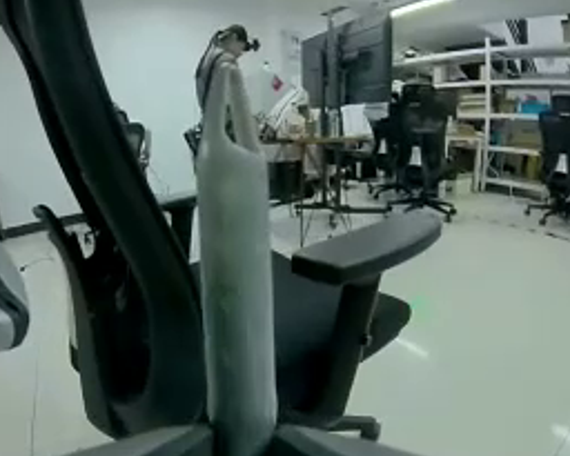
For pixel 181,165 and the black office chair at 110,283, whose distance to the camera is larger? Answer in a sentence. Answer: Of pixel 181,165 and the black office chair at 110,283, the one farther from the camera is pixel 181,165.
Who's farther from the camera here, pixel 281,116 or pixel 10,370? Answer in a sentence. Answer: In this photo, of pixel 281,116 and pixel 10,370, the more distant one is pixel 281,116.
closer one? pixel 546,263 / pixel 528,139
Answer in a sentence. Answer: Looking at pixel 546,263 and pixel 528,139, the camera sits closer to pixel 546,263.
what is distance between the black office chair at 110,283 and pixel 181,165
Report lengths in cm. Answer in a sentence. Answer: Going straight from the black office chair at 110,283 to pixel 181,165 covers 368 cm.
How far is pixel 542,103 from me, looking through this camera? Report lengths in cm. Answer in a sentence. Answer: The camera sees pixel 542,103 at a depth of 339 cm.
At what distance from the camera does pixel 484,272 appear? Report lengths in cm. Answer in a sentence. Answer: Along the camera's viewing axis, pixel 484,272 is 181 cm out.
